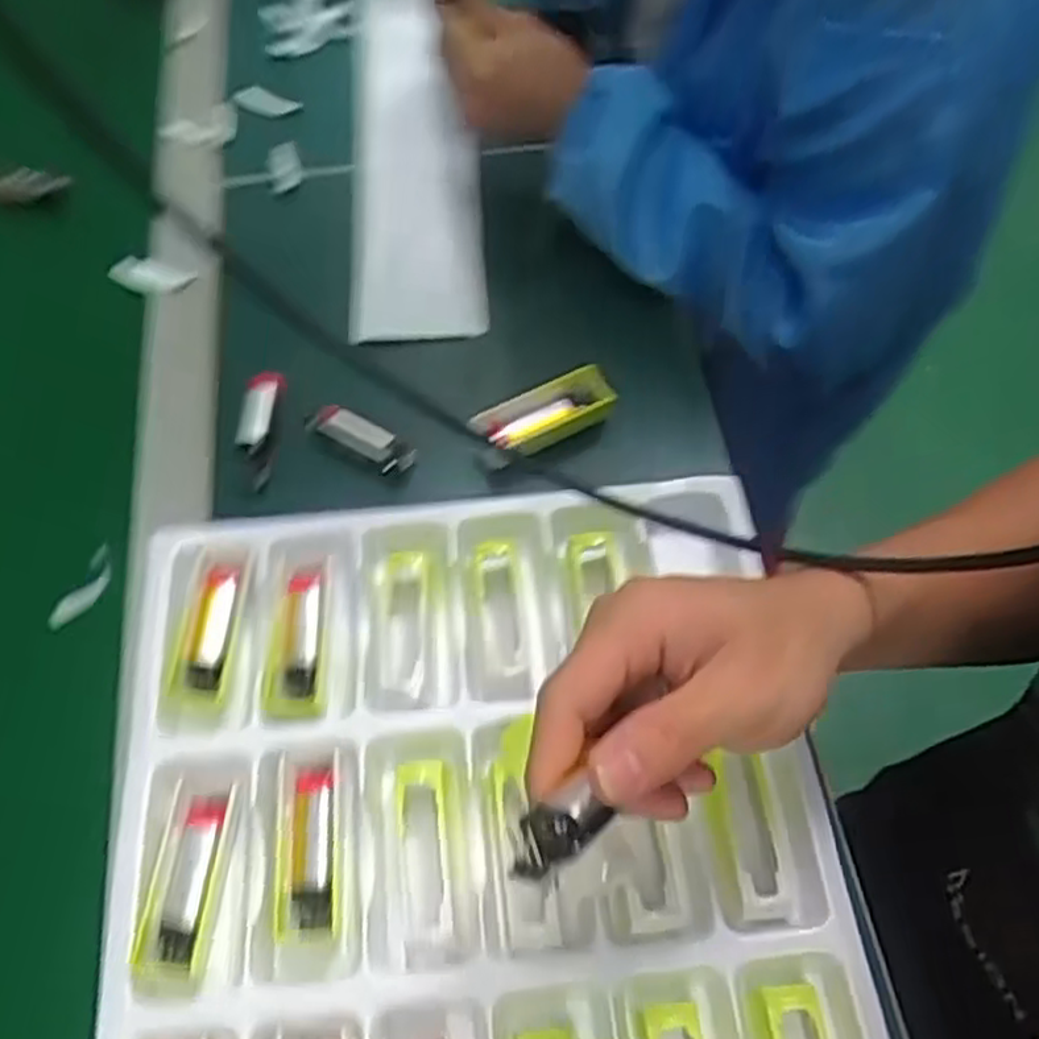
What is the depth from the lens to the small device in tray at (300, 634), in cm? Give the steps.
Opposite edges: (308, 569), (298, 700)
Real span across the view ≈ 6.6 cm
Span in pixels = √((308 - 298)² + (700 - 569)²) = 131 px
Focal length ≈ 890 px
Distance = focal length · real span / span in pixels = 890 · 6.6 / 131 = 44.8 cm
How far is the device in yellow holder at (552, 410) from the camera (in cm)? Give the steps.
Opposite edges: (490, 440), (610, 386)
Real span across the view ≈ 7.6 cm
Span in pixels = √((610 - 490)² + (440 - 386)²) = 132 px
Distance = focal length · real span / span in pixels = 890 · 7.6 / 132 = 51.2 cm
